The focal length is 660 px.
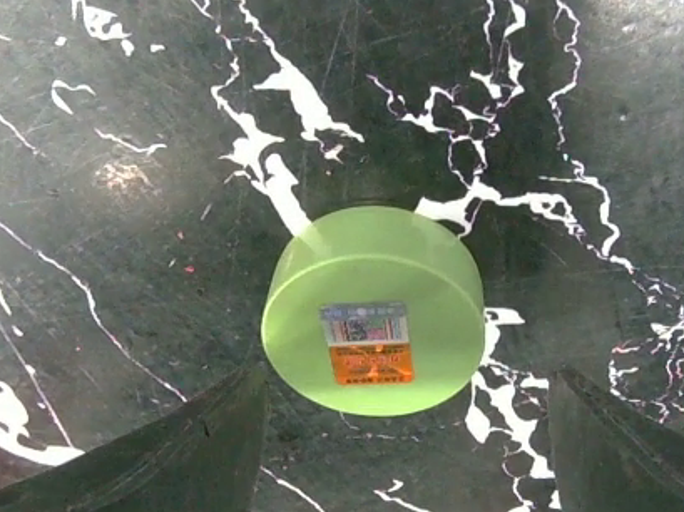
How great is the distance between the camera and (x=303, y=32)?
123mm

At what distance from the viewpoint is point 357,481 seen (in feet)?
0.68

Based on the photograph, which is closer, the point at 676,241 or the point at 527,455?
the point at 676,241

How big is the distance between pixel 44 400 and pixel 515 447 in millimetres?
138

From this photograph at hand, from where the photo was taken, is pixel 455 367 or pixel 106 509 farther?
pixel 455 367

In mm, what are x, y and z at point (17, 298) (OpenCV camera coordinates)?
(-80, 11, 171)

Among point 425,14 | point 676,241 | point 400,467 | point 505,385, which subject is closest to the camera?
point 425,14

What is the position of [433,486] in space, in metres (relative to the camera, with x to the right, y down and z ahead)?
(0.029, 0.074, 0.204)

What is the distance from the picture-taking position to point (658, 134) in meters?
0.13

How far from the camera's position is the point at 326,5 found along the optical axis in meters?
0.12

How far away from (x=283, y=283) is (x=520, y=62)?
6.3 cm

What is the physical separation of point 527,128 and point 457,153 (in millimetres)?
15

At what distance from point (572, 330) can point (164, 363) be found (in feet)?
0.35

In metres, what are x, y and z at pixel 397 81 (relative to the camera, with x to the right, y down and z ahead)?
(0.011, -0.033, 0.126)

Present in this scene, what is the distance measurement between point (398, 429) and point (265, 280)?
64 millimetres

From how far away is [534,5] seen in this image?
11.5cm

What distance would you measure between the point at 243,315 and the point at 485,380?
0.07m

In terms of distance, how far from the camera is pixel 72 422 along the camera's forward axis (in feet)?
0.66

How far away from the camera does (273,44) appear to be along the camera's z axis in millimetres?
125

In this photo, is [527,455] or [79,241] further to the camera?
[527,455]

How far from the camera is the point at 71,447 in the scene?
0.21 metres

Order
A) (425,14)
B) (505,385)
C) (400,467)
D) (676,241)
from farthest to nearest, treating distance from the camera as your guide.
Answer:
(400,467)
(505,385)
(676,241)
(425,14)

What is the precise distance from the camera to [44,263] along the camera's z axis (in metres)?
0.16
